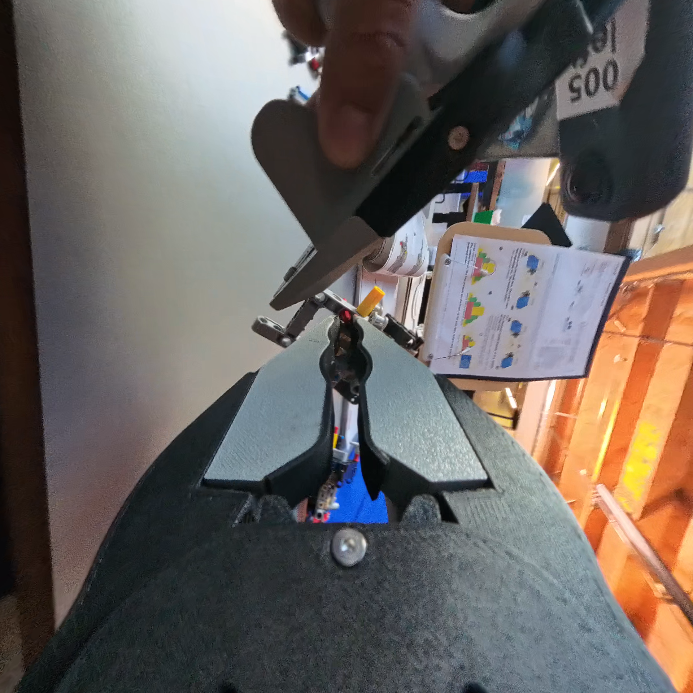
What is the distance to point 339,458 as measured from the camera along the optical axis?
0.31 meters

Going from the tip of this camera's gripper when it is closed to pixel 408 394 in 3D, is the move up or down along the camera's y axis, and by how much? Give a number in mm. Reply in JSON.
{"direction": "down", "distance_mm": 29}

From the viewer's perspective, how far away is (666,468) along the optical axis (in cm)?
346.6

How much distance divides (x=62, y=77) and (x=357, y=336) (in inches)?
5.10

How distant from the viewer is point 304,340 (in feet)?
0.37

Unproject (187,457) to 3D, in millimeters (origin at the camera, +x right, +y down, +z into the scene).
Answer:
(-37, 26, 69)

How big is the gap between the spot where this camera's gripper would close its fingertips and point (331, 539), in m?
0.11

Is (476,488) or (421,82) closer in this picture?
(476,488)

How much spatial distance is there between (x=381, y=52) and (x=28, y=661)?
253mm

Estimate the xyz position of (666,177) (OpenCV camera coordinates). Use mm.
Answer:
(125, -66, 113)

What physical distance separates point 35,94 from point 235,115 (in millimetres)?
89

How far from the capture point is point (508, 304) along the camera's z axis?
1.976ft

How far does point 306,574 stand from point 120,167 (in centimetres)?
14.8

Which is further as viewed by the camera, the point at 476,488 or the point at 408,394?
the point at 408,394

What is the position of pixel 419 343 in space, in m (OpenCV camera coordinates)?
(0.043, -0.002, 0.172)

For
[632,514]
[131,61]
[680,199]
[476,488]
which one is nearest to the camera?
[476,488]

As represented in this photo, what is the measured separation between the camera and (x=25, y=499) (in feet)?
0.34

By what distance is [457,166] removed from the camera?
0.292ft

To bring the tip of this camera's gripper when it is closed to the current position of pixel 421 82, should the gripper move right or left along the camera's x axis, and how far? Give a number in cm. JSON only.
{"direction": "right", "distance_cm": 2.6}

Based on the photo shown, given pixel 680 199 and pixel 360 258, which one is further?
pixel 680 199

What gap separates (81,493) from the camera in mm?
120

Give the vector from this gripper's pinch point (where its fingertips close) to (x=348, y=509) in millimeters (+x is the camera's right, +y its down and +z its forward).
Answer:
(3, 223, 220)

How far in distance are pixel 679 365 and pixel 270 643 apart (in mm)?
5764

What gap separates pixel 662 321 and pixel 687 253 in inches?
55.75

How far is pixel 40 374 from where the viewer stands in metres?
0.10

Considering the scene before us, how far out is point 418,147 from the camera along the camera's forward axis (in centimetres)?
9.0

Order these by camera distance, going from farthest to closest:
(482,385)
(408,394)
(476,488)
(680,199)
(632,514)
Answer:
1. (680,199)
2. (632,514)
3. (482,385)
4. (408,394)
5. (476,488)
